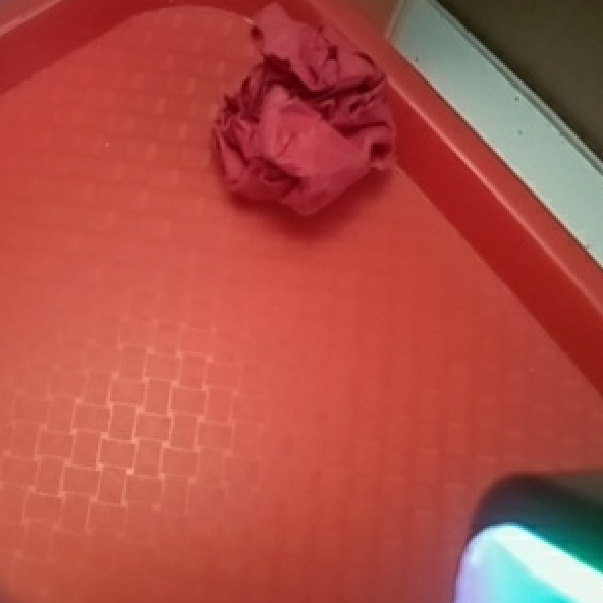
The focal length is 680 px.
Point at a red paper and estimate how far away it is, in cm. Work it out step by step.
Pixel: (306, 125)
Edges: (281, 202), (344, 38)
Apparent size = sqrt((344 - 281)^2 + (202 - 38)^2) = 176 px
Real size ≈ 4.5 cm
Depth = focal length * real size / apparent size = 680 * 4.5 / 176 = 17.4 cm
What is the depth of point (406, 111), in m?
0.196
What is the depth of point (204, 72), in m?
0.215
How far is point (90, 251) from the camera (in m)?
0.196
